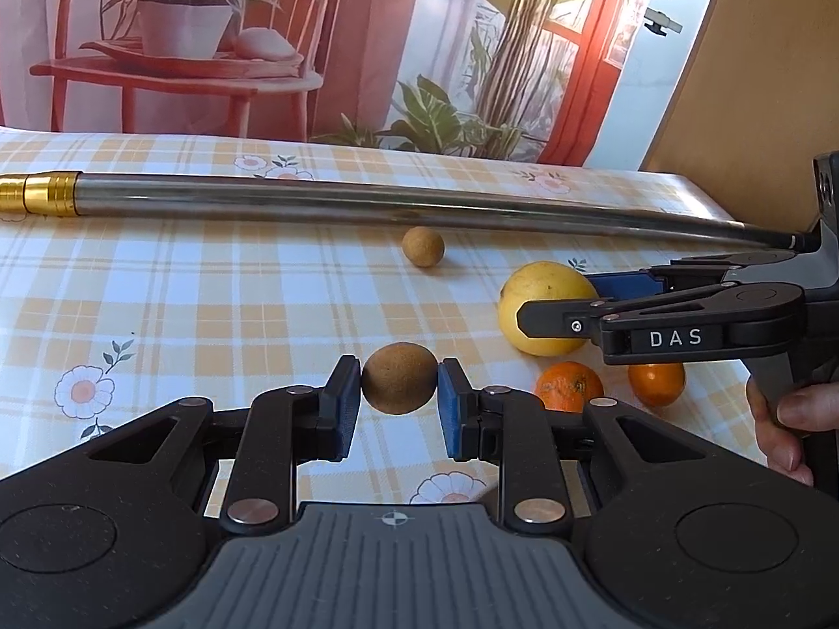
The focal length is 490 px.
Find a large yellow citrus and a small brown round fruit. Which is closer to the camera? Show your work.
Large yellow citrus: at (540, 280), depth ≈ 25.5 cm
Small brown round fruit: at (421, 245), depth ≈ 31.2 cm
Depths: 25.5 < 31.2
Answer: large yellow citrus
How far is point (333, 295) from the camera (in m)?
0.28
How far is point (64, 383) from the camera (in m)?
0.19
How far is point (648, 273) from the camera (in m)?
0.26
